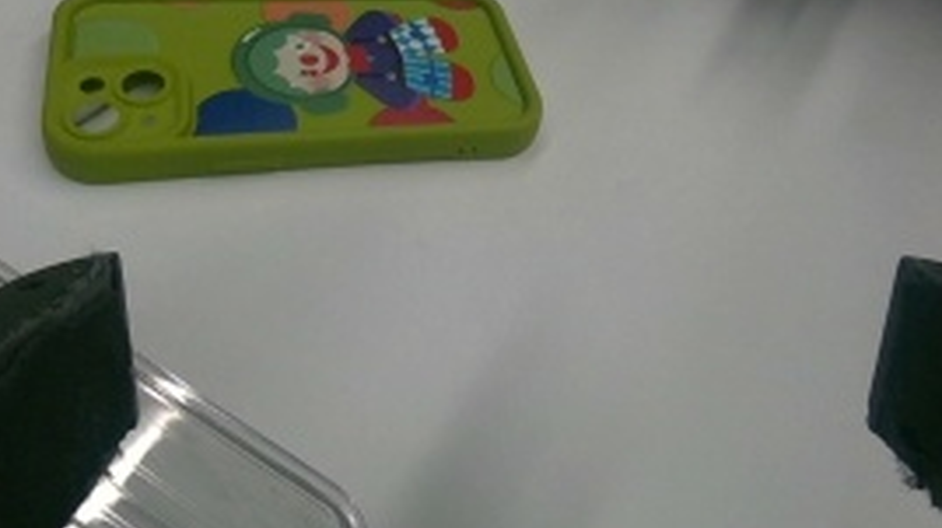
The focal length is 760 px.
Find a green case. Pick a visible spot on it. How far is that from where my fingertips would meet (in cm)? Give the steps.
Where the fingertips would meet: pixel (503, 273), depth ≈ 11.2 cm
Green case: pixel (215, 82), depth ≈ 23.2 cm
Forward = object depth - fingertip depth = 23.2 - 11.2 = 12.0 cm
Right of the fingertips ≈ -7.6 cm
Down from the fingertips ≈ -5.1 cm
Total distance = √(forward² + right² + down²) = √(12.0² + (-7.6)² + (-5.1)²) = 15.1 cm
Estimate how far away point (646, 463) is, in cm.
18.8
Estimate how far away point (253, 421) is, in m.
0.178
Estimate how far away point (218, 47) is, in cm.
24.2
